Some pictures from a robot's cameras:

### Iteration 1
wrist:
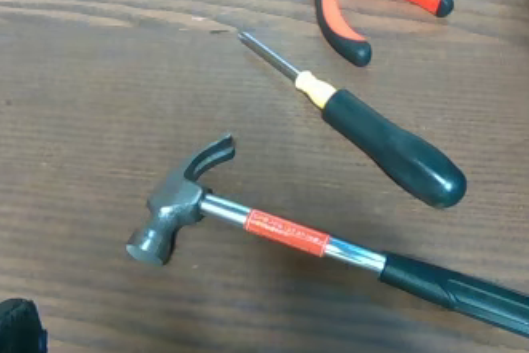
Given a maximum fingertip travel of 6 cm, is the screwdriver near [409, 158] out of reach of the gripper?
yes

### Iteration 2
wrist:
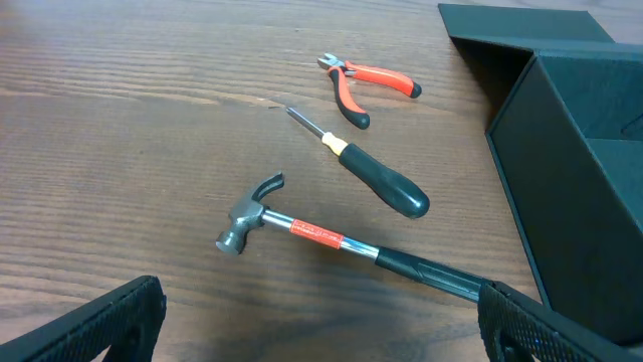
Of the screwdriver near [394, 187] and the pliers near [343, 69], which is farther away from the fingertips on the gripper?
pliers

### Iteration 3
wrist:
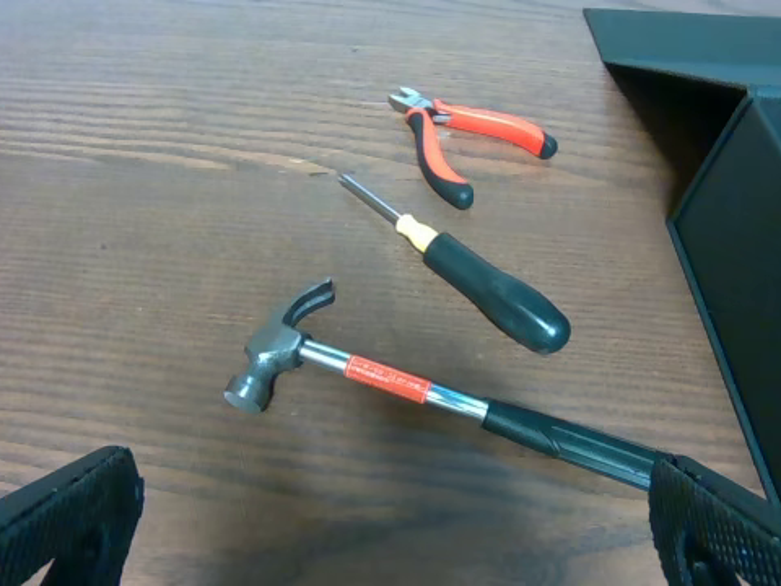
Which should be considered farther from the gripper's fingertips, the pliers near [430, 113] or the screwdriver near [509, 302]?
pliers
